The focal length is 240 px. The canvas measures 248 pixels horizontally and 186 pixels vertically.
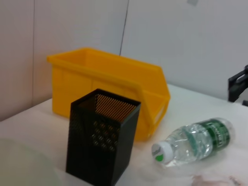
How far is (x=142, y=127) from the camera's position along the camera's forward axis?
1.297 feet

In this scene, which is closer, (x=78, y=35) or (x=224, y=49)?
(x=78, y=35)

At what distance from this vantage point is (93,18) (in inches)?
24.08

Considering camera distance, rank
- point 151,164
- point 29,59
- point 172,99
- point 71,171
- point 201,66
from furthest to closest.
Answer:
point 201,66, point 172,99, point 29,59, point 151,164, point 71,171

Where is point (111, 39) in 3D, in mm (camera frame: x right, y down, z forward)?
(-30, -170, 739)

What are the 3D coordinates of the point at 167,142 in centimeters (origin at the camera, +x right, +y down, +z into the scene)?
(7.0, 7.4, 36.0)

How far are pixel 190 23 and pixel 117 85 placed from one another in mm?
434

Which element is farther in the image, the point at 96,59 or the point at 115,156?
the point at 96,59

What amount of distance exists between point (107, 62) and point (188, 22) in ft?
1.08

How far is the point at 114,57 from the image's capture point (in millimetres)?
517

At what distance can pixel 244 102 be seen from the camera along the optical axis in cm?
73.5

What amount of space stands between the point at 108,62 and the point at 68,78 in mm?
126

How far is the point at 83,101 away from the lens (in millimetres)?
321

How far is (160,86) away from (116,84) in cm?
13.7

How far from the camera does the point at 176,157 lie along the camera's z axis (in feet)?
1.21

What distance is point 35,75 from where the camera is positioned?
48.5 cm

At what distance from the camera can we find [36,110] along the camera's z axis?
47.7 centimetres
